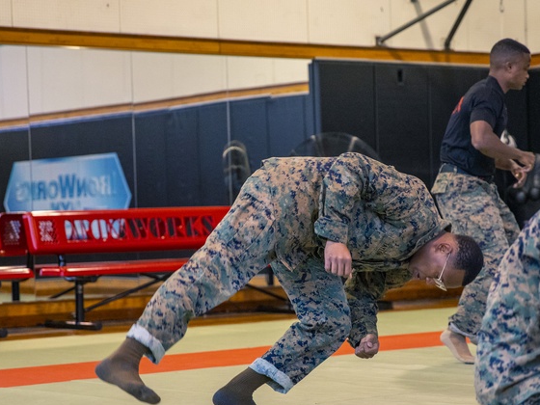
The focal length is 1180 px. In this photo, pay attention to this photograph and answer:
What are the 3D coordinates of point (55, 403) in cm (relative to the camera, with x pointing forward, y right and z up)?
(499, -91, -85)

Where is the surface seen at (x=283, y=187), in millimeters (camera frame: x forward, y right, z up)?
(4145, 49, 52)

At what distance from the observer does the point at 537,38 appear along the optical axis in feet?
40.1

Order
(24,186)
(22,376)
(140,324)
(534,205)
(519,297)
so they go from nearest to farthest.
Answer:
(519,297)
(140,324)
(22,376)
(24,186)
(534,205)

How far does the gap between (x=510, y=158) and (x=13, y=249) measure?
13.5ft

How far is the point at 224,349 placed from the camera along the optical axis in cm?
708

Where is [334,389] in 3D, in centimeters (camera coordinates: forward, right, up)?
(524, 29, -84)

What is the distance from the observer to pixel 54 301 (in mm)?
9124

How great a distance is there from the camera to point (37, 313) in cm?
902

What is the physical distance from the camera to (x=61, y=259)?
879 cm

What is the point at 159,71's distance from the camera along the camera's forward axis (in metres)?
9.91

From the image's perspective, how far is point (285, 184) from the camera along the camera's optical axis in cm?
415

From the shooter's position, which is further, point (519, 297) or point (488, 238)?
point (488, 238)

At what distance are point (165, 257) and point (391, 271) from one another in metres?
6.08

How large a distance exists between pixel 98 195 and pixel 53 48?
1.21 metres

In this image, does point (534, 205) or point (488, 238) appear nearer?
point (488, 238)

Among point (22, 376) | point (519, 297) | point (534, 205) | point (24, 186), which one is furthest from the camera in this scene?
point (534, 205)

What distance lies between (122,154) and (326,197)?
19.4ft

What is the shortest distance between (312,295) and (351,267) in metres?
0.18

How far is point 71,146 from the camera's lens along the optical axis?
30.6 ft

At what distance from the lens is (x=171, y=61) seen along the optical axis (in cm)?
996

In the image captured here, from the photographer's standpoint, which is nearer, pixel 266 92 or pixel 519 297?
pixel 519 297

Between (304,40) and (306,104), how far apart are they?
59cm
